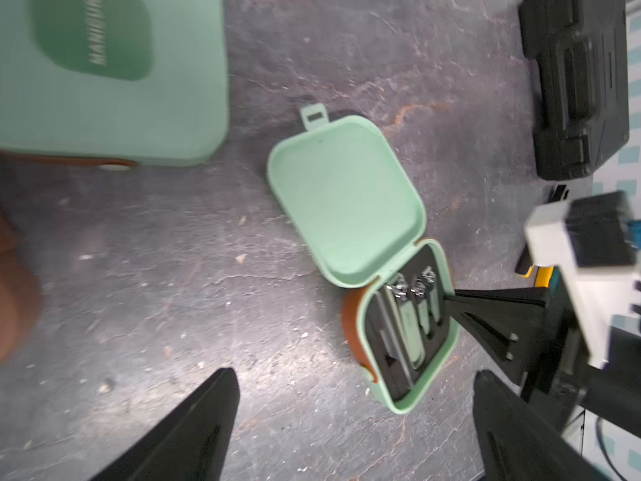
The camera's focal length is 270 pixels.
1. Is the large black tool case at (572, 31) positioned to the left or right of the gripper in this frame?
Right, judging by the image.
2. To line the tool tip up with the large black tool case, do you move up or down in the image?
Go up.
